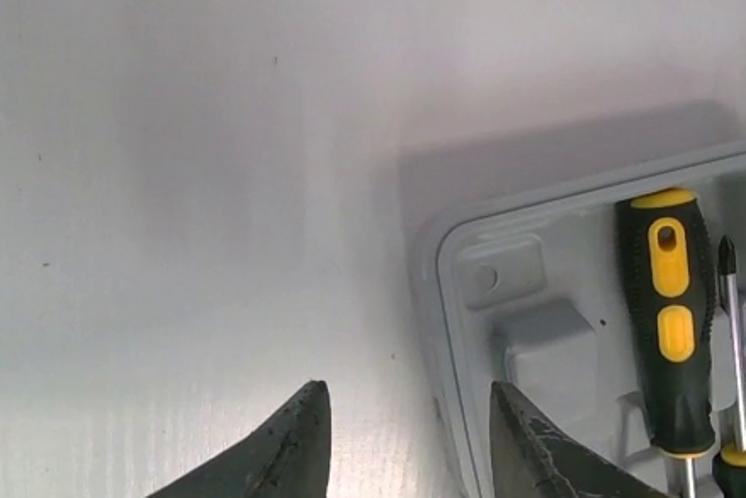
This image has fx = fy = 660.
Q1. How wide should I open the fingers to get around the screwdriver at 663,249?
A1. 2 cm

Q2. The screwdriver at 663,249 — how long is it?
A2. 8 cm

